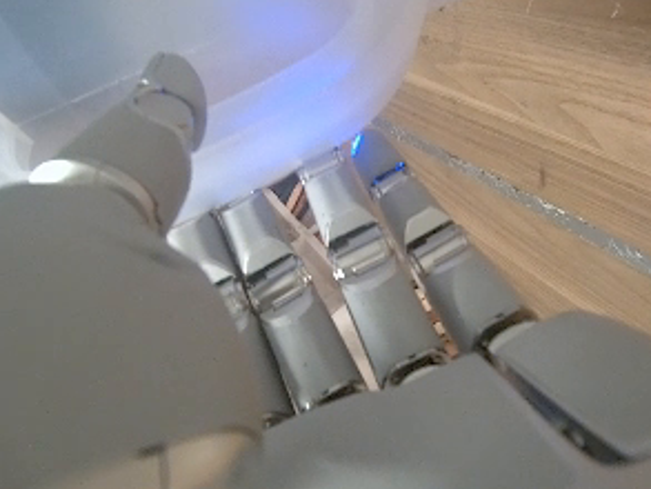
1. Range to the spot at (x=414, y=132)? [millimetres]
550
2. Range to the spot at (x=474, y=127)? [millimetres]
447
3. Range to the spot at (x=414, y=150)? [millimetres]
573
4. Range to the spot at (x=527, y=183)? [millimetres]
424
5. Range to the spot at (x=618, y=72)? [millimetres]
293
6. Range to the spot at (x=452, y=178)? [millimetres]
532
